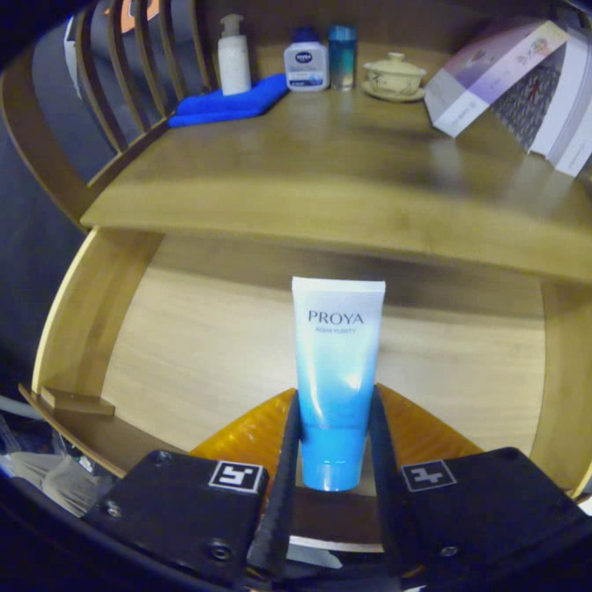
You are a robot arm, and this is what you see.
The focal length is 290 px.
Operator: What is the depth of the blue tube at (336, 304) relative to the blue cloth at (208, 108), as seen from the camera: farther or closer?
Robot: closer
Operator: Along the camera's axes, how far is it from the saucer at (380, 95) to the blue cap at (329, 445) in each of left/right, up/down and forward/back? Give it in cm. Roughly is fine.
Robot: 6 left, 36 down and 18 back
Operator: Would a person carrying the blue cloth at (208, 108) over to the blue tube have to move it toward the right or the left side of the photo?
Robot: right
Operator: From what you can see on screen, is the blue cap at (329, 445) up or down from the blue cloth at (208, 108)?
Robot: down
Operator: Which direction on screen, down or up, brings the blue cap at (329, 445) to the blue tube?
Robot: up
Operator: Based on the image, is the blue tube more than 7 cm across? Yes or no?
Robot: no
